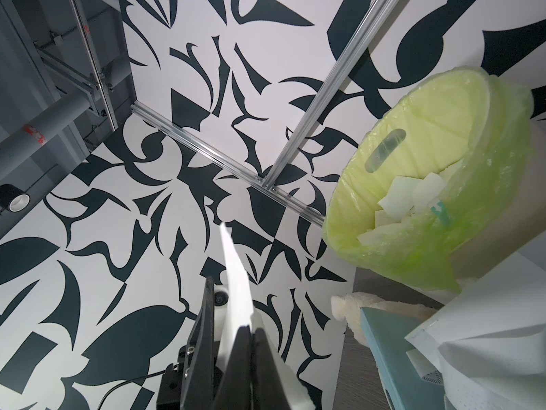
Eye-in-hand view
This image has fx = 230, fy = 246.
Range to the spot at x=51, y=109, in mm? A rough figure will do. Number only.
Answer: 1891
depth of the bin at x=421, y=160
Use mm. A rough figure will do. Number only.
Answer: 438
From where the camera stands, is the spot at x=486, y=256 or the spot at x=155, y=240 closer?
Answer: spot at x=486, y=256
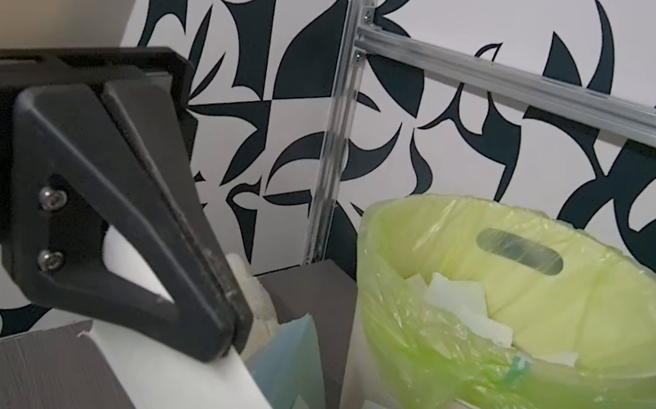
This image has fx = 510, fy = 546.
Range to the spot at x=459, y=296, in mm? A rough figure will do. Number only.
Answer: 594
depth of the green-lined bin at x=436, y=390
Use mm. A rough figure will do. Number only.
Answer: 371
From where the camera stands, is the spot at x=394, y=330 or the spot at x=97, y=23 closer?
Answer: spot at x=97, y=23
